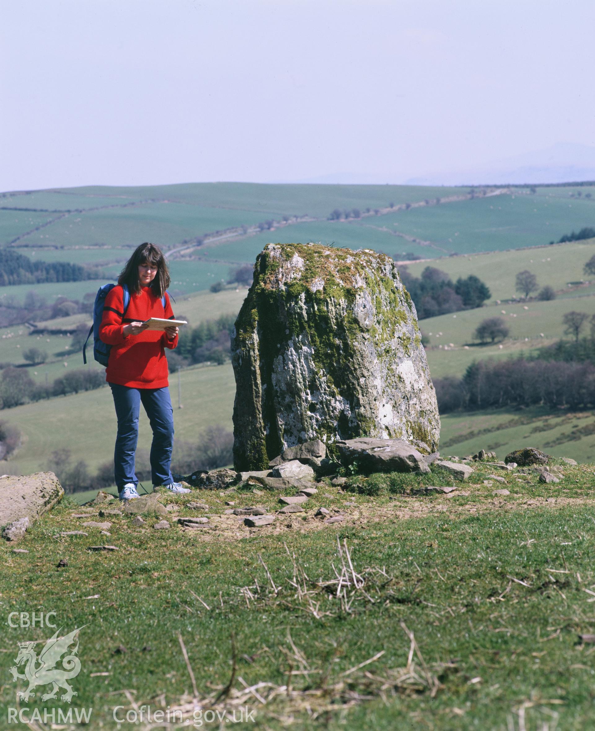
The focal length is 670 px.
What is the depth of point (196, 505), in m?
10.914
